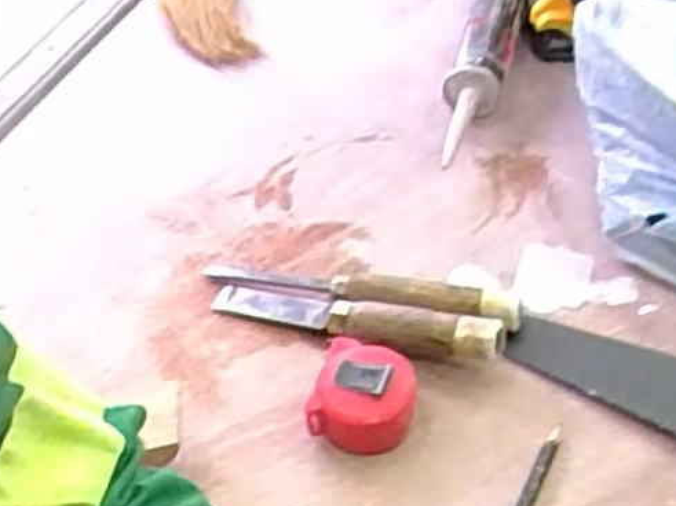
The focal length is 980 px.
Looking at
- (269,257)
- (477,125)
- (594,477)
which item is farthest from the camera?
(477,125)

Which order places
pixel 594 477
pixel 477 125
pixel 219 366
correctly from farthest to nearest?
pixel 477 125 → pixel 219 366 → pixel 594 477

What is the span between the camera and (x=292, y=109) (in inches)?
35.88

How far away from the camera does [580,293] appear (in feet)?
2.28

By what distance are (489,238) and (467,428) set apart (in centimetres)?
18.3

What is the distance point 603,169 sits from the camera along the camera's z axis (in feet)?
2.42

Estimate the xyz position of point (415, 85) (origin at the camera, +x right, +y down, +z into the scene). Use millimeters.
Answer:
(72, -155, 918)

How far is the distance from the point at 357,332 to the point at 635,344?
0.19m

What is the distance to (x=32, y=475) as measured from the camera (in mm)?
310

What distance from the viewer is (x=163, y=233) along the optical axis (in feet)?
2.53

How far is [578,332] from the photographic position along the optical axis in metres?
0.67

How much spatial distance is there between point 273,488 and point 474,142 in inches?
14.65

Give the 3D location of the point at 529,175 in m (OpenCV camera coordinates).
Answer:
(0.155, -0.062, 0.795)

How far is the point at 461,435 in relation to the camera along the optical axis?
24.10 inches

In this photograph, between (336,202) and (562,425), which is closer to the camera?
(562,425)

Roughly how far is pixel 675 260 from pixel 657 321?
0.05 meters

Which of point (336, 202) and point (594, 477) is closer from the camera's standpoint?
point (594, 477)

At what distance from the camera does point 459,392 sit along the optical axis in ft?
2.10

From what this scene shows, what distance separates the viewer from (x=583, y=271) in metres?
0.71

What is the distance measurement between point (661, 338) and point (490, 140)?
0.813 feet

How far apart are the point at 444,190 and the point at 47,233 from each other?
325mm

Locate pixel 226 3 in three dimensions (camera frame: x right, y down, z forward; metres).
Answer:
(-0.109, -0.244, 0.973)
